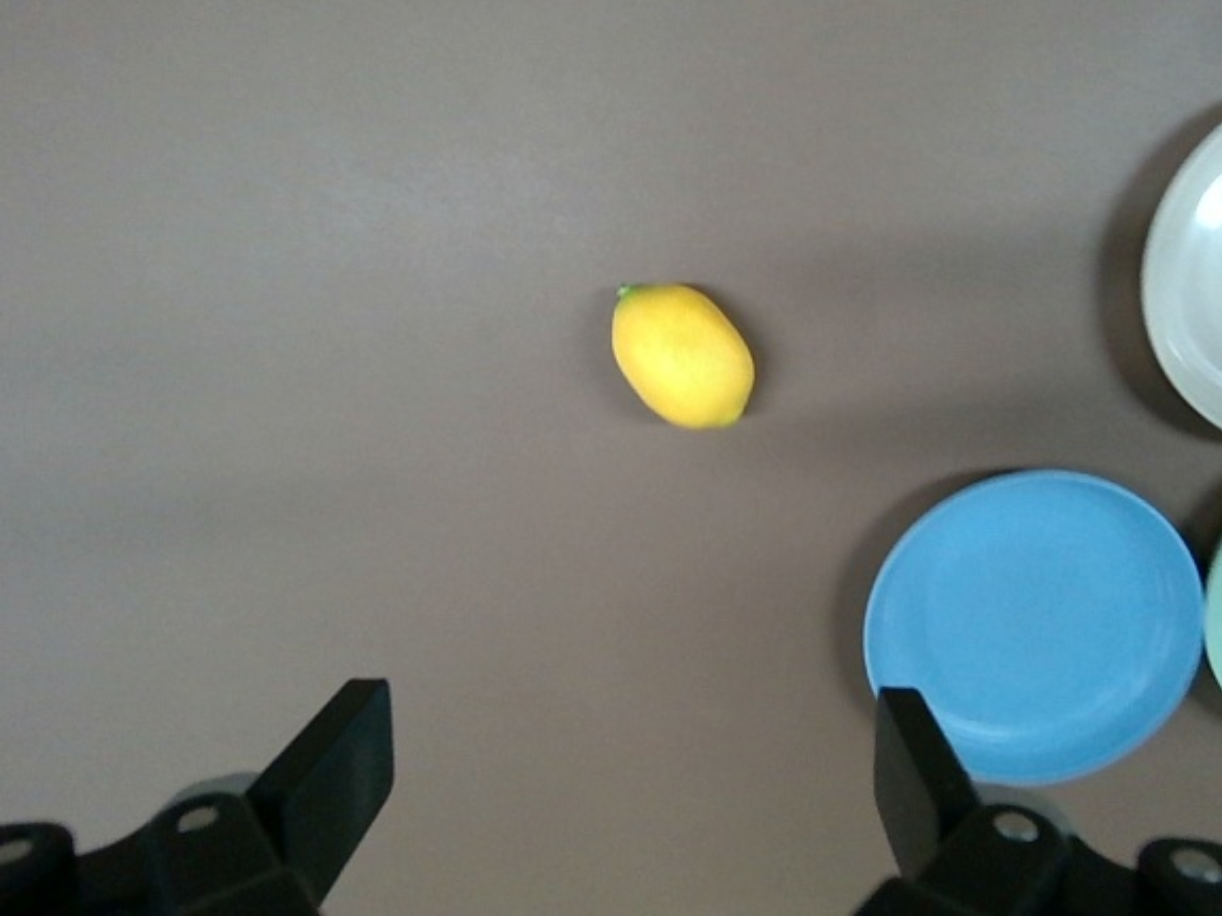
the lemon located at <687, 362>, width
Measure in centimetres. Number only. 7.1
